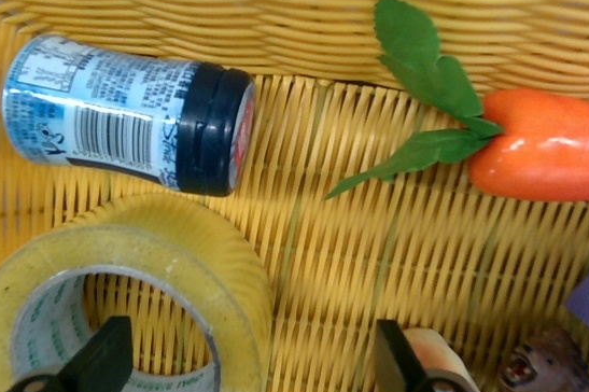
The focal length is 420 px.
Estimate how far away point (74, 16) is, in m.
0.153
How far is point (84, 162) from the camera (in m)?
0.146
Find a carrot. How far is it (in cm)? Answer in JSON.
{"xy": [545, 145], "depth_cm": 14.1}
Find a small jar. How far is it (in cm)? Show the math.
Position in the image: (131, 116)
Edge pixels: (116, 170), (136, 56)
Size in the image = √((136 - 116)² + (170 - 56)²) = 116 px
Actual size ≈ 4.0 cm
Depth = focal length · actual size / size in the image = 420 · 4.0 / 116 = 14.5 cm
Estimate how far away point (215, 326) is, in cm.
14.8
